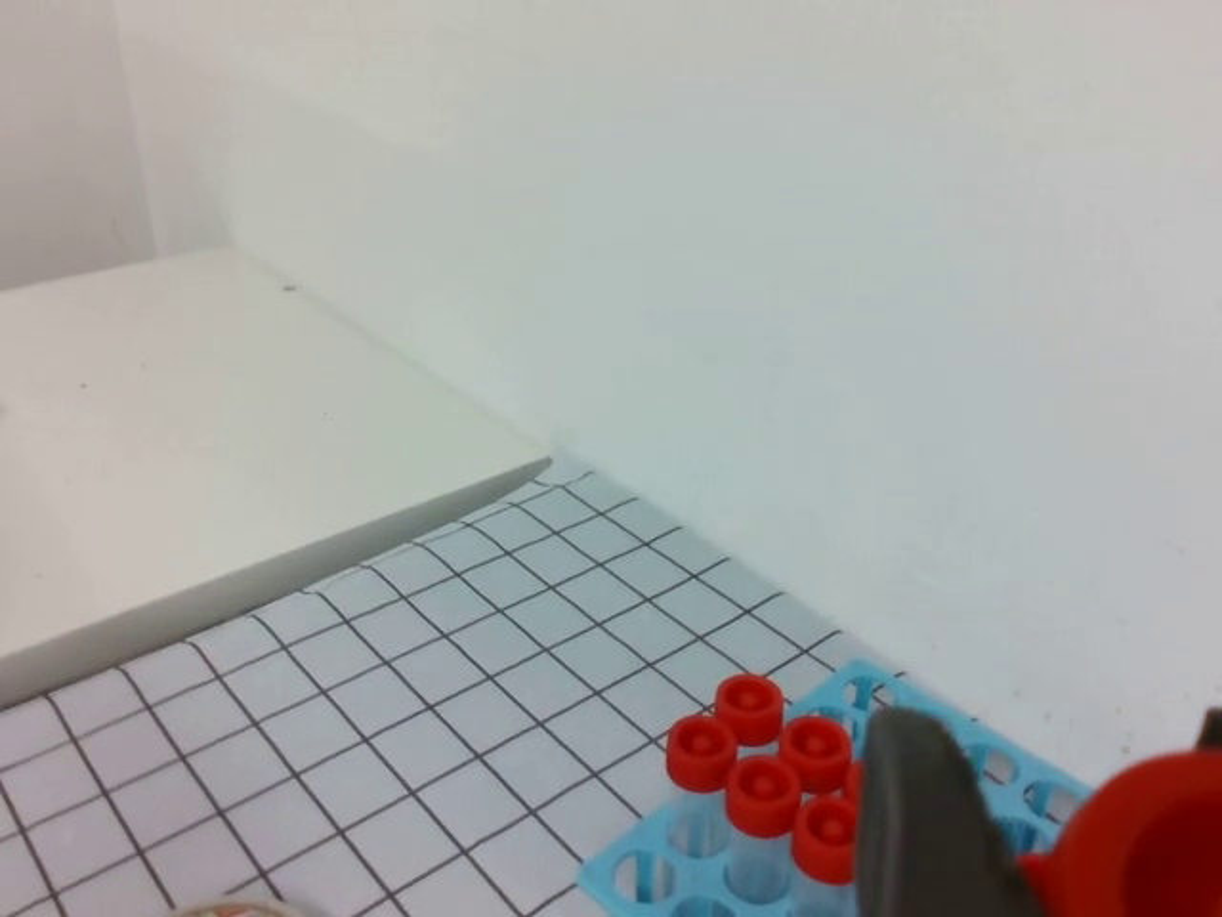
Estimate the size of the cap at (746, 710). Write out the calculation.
Physical size ≈ 2.7 cm
Opposite edges: (715, 710), (781, 710)
Size in pixels = 781 - 715 = 66 px
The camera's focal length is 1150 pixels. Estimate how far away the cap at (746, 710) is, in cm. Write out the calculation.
Distance = focal length × physical size / size in pixels = 1150 × 2.7 / 66 = 47.0 cm
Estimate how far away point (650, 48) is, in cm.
64.1
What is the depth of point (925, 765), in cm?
9.8
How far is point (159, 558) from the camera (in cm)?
74.7
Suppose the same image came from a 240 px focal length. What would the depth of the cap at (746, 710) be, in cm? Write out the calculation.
Distance = focal length × physical size / size in pixels = 240 × 2.7 / 66 = 9.8 cm
